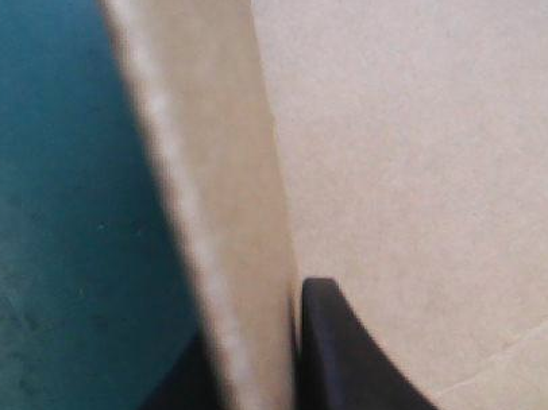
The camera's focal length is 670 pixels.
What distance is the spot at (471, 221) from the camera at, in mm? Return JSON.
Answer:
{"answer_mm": 186}
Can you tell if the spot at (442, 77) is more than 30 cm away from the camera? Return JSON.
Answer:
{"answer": false}
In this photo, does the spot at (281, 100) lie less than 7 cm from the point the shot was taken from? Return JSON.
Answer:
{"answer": false}
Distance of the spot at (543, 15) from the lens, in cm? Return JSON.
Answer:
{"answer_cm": 17.4}
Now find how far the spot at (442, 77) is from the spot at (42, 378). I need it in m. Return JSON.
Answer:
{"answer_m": 0.134}
